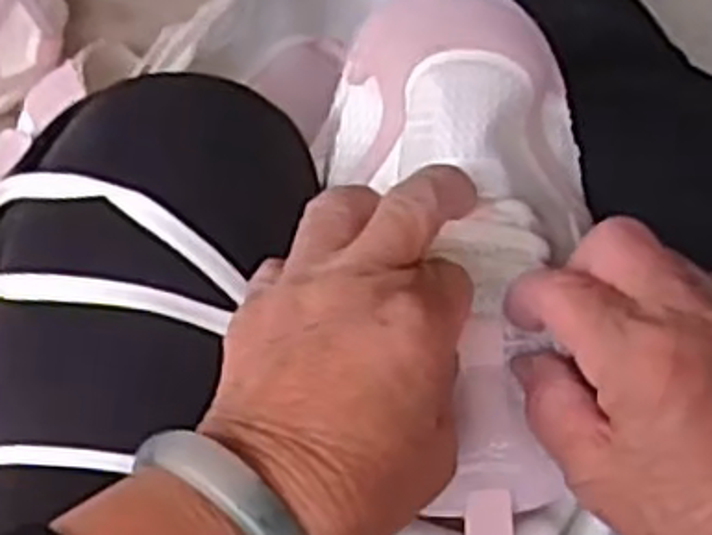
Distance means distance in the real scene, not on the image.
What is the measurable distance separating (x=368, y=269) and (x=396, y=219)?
2.3 cm

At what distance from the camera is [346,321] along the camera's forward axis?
315 mm

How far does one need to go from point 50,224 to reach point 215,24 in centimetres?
27.8

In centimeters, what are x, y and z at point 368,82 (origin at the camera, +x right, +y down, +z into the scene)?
(0.5, -6.8, 42.8)

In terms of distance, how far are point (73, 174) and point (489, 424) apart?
0.549ft

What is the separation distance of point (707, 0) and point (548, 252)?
50.0cm

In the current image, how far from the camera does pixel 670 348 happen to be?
306 mm

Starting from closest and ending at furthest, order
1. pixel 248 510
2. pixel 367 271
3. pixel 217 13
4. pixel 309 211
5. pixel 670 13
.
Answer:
pixel 248 510, pixel 367 271, pixel 309 211, pixel 217 13, pixel 670 13

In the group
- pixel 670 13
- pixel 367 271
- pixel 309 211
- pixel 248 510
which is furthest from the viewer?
pixel 670 13

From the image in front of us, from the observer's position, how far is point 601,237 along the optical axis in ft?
1.15

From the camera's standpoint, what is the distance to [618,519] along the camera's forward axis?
1.054ft

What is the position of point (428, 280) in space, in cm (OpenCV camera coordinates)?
(2.1, 0.4, 33.7)

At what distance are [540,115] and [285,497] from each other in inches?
7.60

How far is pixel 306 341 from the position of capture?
12.42 inches

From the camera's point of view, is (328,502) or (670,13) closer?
(328,502)

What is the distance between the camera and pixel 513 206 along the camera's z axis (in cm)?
39.1

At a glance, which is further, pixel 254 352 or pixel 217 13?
pixel 217 13

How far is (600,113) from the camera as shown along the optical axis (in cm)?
45.6

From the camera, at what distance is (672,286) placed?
0.33 m

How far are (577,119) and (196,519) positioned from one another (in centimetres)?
24.2

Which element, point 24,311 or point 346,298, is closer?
point 346,298

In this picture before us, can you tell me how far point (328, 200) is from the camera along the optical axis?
36.7 centimetres

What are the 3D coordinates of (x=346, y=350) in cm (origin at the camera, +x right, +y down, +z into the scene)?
(-0.2, 2.3, 31.2)
